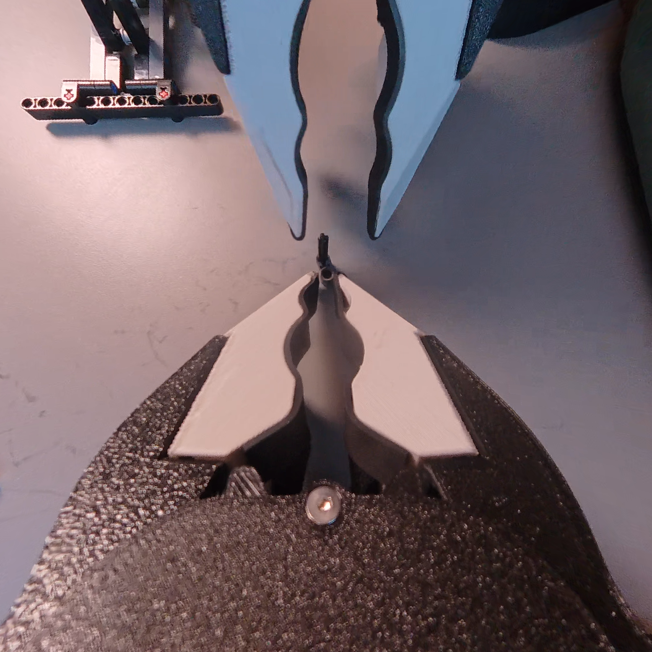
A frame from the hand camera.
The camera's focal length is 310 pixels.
estimated depth of point column 471, row 281: 16 cm
more distant: point column 5, row 562 or point column 121, row 464: point column 5, row 562
point column 465, row 33 vs point column 647, row 632 nearer camera: point column 465, row 33
